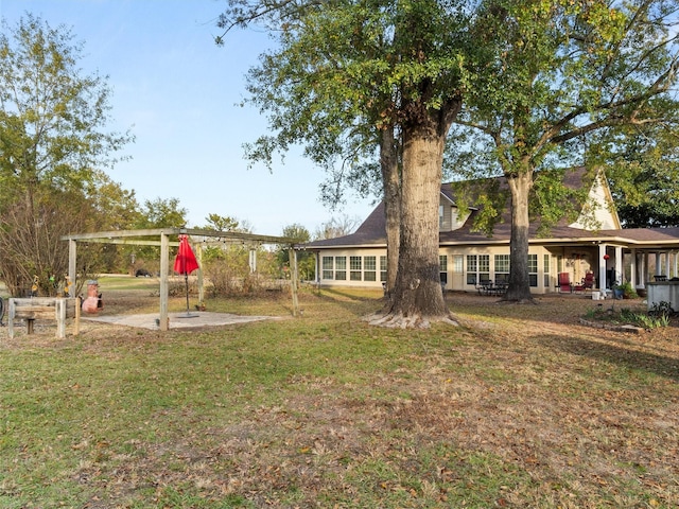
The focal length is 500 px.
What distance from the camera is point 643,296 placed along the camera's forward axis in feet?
72.6

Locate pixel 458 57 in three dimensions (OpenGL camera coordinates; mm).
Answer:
(2125, 3505, -8945)

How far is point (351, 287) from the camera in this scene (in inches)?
1169

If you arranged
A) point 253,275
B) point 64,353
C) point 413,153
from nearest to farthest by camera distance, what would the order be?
point 64,353, point 413,153, point 253,275

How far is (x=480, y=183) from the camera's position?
2166 centimetres

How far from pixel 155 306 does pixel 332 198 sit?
819 centimetres

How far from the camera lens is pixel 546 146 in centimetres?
1752

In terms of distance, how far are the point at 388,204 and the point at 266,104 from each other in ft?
17.5

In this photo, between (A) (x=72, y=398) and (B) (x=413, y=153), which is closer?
(A) (x=72, y=398)

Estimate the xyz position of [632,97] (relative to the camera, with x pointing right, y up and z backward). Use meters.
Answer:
(9.38, 5.04, -16.06)

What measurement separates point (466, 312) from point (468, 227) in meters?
13.5

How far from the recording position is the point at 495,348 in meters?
8.44

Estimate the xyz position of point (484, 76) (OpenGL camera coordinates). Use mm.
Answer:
(2786, 3419, -9664)

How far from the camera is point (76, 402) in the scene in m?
5.50

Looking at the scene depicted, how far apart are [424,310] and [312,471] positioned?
711 centimetres

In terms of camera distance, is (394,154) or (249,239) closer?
(249,239)

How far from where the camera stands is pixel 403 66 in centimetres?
916

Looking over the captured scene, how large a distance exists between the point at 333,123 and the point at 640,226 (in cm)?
3381

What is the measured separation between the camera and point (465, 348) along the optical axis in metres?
8.40

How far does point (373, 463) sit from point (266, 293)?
17678 millimetres

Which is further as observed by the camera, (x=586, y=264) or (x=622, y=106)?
(x=586, y=264)

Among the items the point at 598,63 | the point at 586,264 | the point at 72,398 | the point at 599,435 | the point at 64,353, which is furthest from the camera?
the point at 586,264

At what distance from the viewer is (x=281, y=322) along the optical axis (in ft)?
39.0
